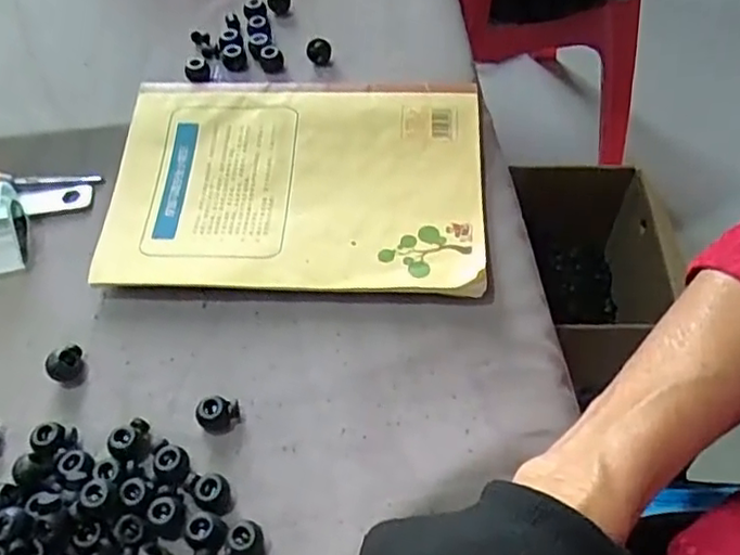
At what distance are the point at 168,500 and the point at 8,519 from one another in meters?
0.064

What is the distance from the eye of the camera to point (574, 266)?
3.107 ft

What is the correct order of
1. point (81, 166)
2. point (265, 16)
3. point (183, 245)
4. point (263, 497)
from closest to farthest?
point (263, 497) < point (183, 245) < point (81, 166) < point (265, 16)

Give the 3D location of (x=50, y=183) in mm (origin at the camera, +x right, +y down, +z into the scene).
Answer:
(-192, -56, 421)

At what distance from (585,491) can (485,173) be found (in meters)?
0.197

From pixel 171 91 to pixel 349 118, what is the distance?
11.6cm

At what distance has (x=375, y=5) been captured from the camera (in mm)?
481

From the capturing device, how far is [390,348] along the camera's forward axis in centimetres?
34.9

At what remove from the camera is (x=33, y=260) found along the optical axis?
39.4 cm

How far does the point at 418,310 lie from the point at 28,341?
202 millimetres

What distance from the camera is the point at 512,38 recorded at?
2.812ft

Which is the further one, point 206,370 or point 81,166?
point 81,166

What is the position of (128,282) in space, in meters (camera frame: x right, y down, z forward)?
(-0.126, 0.003, 0.366)

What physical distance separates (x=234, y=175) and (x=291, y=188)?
0.036 m

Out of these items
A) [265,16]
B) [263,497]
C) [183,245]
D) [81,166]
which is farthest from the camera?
[265,16]

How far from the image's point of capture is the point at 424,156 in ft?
1.324

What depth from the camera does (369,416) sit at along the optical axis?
1.072 ft

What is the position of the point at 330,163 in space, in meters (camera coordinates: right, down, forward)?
(-0.023, -0.066, 0.403)

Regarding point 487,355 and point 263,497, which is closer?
point 263,497

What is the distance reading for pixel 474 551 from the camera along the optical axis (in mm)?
223

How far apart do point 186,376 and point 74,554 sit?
91mm

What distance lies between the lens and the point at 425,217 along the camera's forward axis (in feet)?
1.270

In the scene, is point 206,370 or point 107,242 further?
point 107,242
